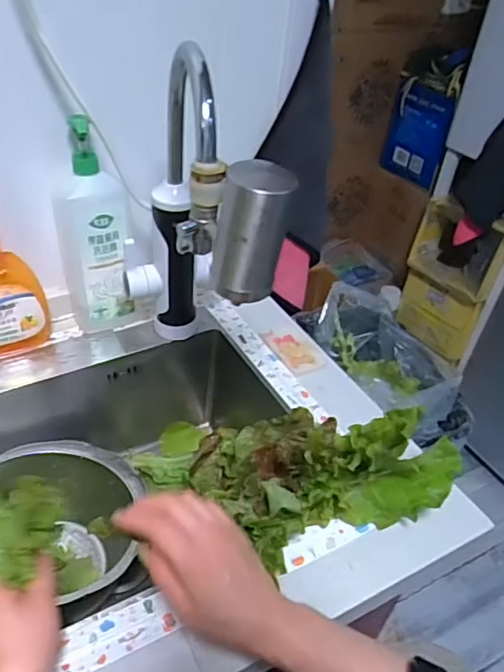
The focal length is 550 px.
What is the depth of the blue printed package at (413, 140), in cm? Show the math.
Endpoints: (433, 86), (404, 179)
Actual span ~ 24.9 cm
Span in pixels = sqrt((433 - 404)**2 + (179 - 86)**2) = 97 px
Depth = focal length * actual span / span in pixels = 550 * 24.9 / 97 = 141.2 cm
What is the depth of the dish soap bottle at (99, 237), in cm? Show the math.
Endpoints: (77, 113), (107, 330)
Actual span ~ 27.4 cm
Span in pixels = sqrt((107 - 77)**2 + (330 - 113)**2) = 219 px
Depth = focal length * actual span / span in pixels = 550 * 27.4 / 219 = 68.8 cm
